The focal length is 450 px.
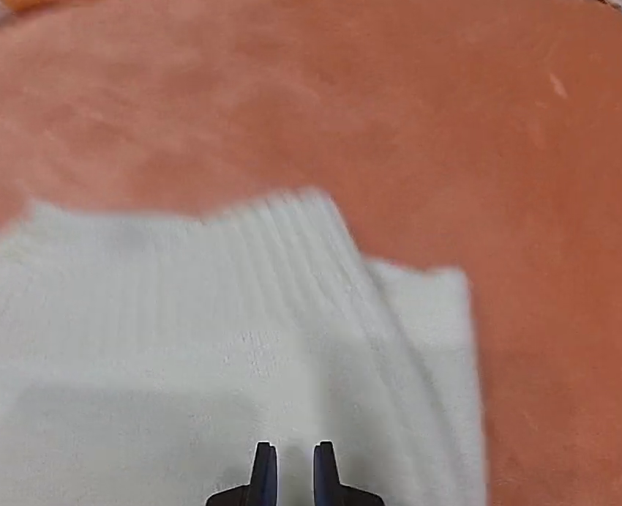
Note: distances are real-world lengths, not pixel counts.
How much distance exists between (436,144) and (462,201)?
0.062 m

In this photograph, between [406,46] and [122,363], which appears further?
[406,46]

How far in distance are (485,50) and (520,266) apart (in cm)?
34.1

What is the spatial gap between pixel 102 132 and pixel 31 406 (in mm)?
239

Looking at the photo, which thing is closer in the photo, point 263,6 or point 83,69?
point 83,69

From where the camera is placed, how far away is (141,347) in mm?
193

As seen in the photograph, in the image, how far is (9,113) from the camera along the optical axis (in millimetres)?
393

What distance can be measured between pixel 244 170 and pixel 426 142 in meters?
0.132

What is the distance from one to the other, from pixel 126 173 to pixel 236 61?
188mm

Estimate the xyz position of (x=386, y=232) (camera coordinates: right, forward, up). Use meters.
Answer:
(0.043, 0.254, 0.012)

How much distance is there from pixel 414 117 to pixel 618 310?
8.10 inches

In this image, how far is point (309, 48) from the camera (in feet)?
1.419

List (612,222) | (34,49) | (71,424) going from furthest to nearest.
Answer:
(34,49) → (612,222) → (71,424)

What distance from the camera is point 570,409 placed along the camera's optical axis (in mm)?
185

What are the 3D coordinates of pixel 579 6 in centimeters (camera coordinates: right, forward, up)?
(59.0, 76.8, 58.6)

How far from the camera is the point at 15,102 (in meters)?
0.413

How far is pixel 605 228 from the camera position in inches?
10.60

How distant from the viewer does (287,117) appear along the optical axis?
0.335 meters

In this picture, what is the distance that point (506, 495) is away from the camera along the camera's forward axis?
6.20 inches

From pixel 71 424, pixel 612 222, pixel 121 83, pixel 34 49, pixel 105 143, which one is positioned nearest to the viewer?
pixel 71 424

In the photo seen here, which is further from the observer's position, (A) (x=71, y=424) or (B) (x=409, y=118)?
(B) (x=409, y=118)

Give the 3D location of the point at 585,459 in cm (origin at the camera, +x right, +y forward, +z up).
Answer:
(13.3, 16.8, -9.0)

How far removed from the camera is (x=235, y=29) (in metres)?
0.483
